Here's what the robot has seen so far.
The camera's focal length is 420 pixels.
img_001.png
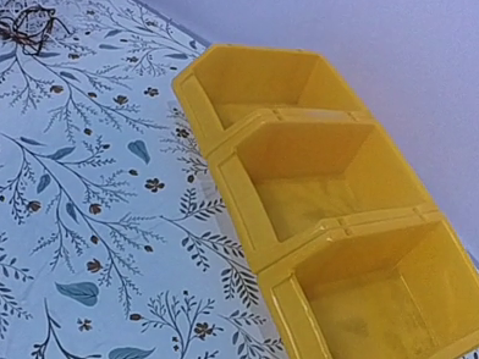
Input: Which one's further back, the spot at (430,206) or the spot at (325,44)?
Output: the spot at (325,44)
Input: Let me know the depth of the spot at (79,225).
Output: about 31.9cm
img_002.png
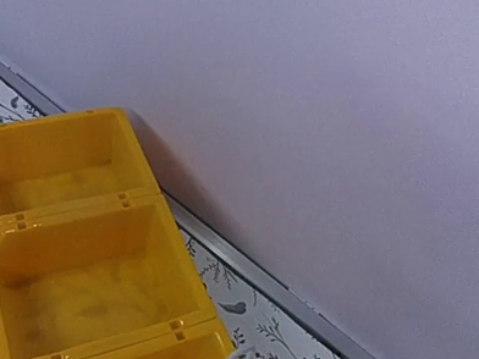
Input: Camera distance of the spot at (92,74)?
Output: about 44.5cm
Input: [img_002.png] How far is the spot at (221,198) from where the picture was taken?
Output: about 42.9cm
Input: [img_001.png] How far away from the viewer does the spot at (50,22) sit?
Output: about 51.2cm
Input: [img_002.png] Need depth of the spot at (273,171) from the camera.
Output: about 37.2cm
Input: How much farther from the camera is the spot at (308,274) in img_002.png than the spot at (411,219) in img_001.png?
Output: 8.5cm
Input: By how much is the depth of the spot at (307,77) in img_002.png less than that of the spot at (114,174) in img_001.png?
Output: 6.0cm
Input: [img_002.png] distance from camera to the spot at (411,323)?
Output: about 36.2cm
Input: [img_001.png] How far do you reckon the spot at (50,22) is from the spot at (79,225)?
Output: about 34.8cm
